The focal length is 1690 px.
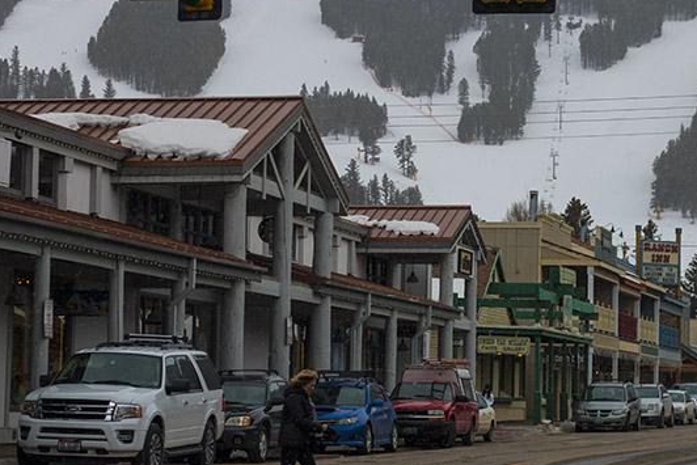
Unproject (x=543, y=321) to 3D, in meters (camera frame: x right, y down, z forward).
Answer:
(7.95, 3.64, 68.84)

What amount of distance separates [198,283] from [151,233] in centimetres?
191

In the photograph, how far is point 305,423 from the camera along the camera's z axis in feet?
62.0

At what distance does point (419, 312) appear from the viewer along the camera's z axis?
180ft

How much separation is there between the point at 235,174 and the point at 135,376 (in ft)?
48.3

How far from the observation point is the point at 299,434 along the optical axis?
18.9 metres

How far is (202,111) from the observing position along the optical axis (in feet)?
146

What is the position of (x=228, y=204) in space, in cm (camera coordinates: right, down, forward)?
(-287, -66, 4048)

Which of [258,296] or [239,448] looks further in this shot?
[258,296]

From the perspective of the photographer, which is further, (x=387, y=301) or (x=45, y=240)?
(x=387, y=301)

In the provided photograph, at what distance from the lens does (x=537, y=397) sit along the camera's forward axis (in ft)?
219

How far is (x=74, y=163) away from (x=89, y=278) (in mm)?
2949

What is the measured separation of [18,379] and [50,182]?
16.5ft

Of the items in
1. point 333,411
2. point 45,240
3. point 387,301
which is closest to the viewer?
point 45,240

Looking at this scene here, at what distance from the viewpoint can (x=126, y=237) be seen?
3242 centimetres

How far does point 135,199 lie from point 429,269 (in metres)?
24.5

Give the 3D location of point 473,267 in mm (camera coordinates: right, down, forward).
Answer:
(4596, 1300, 61876)

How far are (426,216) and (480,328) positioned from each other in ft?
28.6

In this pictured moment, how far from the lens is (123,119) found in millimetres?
42069

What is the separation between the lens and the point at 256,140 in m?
41.1

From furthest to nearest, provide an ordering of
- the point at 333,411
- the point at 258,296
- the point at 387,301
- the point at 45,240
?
the point at 387,301, the point at 258,296, the point at 333,411, the point at 45,240

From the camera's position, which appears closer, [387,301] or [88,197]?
[88,197]

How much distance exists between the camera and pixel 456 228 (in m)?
58.1
